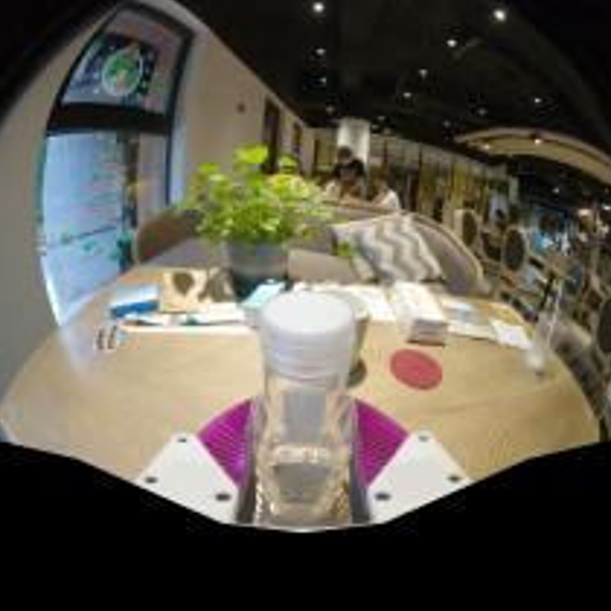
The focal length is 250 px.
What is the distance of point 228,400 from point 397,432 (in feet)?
0.735

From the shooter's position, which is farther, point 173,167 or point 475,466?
point 173,167

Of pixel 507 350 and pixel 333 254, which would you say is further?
pixel 333 254

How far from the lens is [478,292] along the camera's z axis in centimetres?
101.8

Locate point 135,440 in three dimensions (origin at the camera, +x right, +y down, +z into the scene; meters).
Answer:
(-0.181, 0.146, 0.194)

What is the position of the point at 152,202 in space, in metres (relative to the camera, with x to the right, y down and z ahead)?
(-1.054, -0.710, 1.416)

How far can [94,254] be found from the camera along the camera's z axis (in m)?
0.965

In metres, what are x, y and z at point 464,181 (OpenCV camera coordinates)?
(4.097, -3.160, 5.003)

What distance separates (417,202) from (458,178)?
142.0 centimetres

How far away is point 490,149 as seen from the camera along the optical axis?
12.732ft

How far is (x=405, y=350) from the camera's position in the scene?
392 millimetres

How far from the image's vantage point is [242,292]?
0.500 metres

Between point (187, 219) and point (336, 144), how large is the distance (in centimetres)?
513.0

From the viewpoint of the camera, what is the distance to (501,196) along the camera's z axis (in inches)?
183.92

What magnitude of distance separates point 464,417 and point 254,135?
3.528m

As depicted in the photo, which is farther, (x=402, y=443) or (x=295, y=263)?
(x=295, y=263)

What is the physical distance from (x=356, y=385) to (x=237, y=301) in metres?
0.275

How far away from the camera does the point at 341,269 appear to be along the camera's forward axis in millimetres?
1276

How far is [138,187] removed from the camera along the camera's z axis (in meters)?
1.220

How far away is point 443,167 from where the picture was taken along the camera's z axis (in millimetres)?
4964

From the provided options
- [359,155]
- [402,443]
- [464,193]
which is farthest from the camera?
[464,193]

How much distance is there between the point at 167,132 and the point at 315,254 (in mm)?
1389

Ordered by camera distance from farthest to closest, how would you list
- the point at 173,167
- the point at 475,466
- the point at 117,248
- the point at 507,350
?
the point at 173,167
the point at 117,248
the point at 507,350
the point at 475,466
